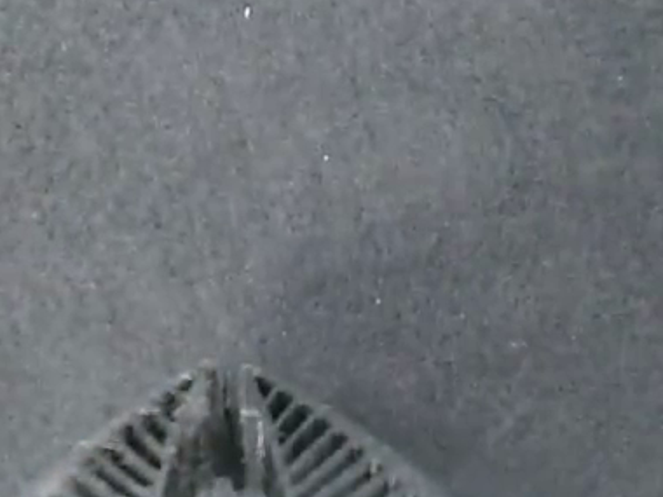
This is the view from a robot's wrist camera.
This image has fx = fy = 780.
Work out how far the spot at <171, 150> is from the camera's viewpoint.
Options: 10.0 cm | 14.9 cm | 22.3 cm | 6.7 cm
14.9 cm
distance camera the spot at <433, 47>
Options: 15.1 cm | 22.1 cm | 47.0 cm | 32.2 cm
15.1 cm
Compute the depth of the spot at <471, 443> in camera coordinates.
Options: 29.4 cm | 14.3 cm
14.3 cm
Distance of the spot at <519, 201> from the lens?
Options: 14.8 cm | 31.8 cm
14.8 cm
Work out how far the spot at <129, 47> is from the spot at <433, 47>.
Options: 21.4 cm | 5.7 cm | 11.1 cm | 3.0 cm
5.7 cm
